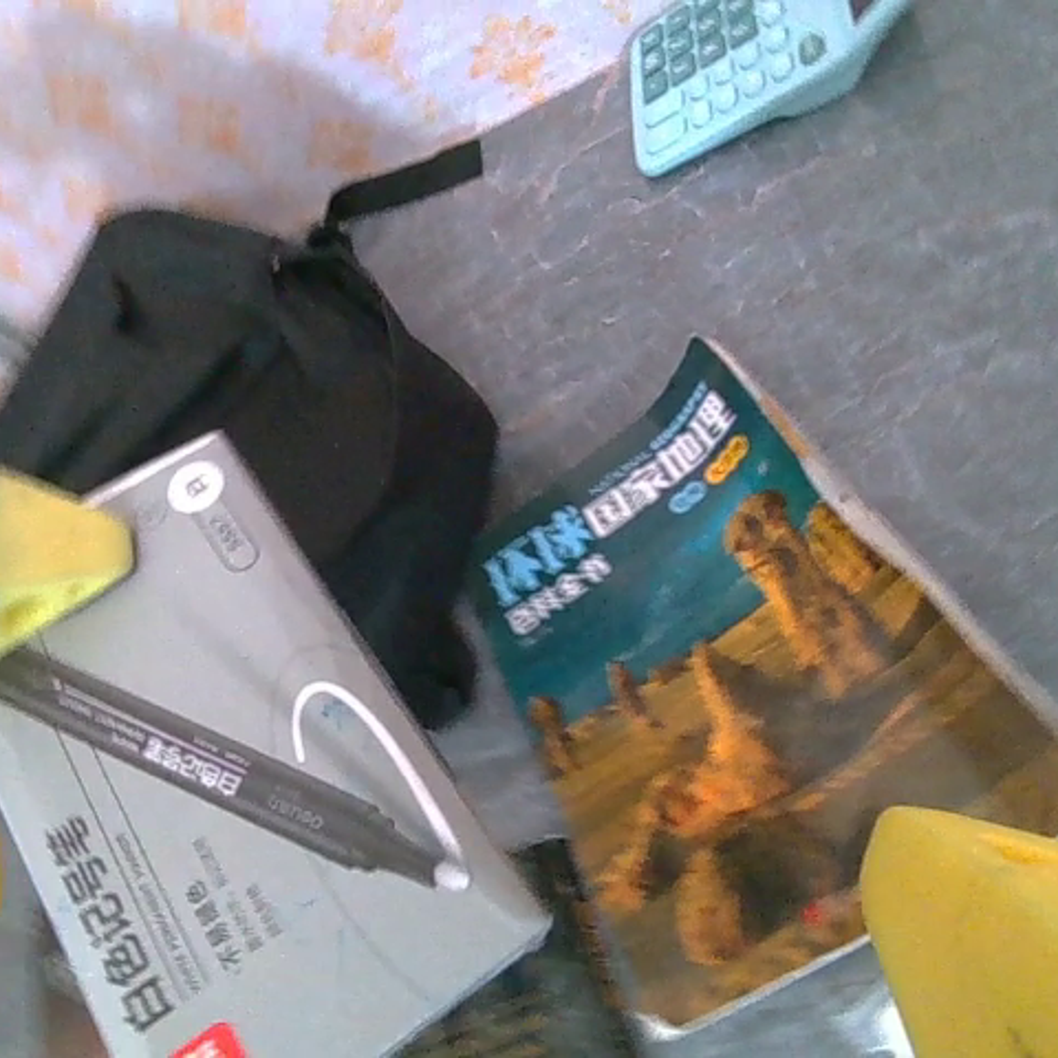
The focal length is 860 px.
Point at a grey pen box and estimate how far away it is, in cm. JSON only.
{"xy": [267, 871], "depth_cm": 17.4}
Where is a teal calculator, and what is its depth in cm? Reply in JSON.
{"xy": [721, 67], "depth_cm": 44.5}
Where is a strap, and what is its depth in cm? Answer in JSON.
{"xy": [452, 166], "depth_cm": 57.7}
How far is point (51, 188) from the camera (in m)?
0.685
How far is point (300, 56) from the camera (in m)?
0.557
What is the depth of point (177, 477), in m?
0.223
